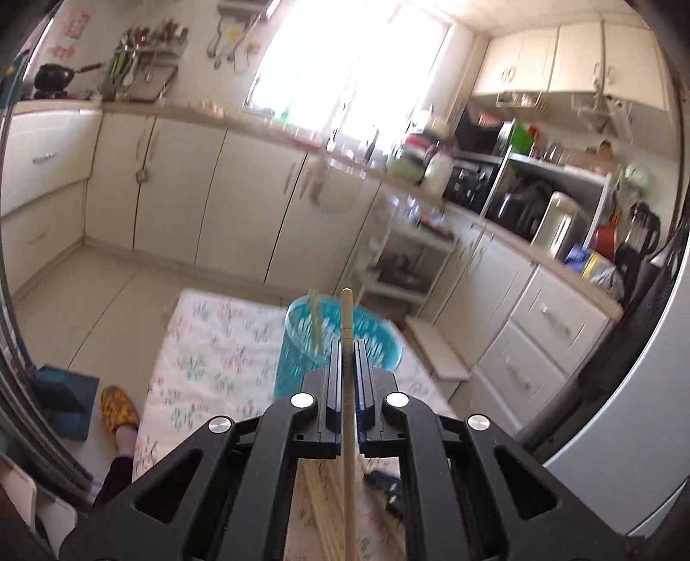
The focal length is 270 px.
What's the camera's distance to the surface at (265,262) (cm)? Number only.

124.5

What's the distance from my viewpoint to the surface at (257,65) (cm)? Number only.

116.6

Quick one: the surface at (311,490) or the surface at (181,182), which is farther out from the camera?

surface at (181,182)

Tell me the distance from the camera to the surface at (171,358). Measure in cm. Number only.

31.1

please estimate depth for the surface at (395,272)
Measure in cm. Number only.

113.6

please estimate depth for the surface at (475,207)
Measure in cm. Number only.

128.3

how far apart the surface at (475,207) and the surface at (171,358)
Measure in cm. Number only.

145.7

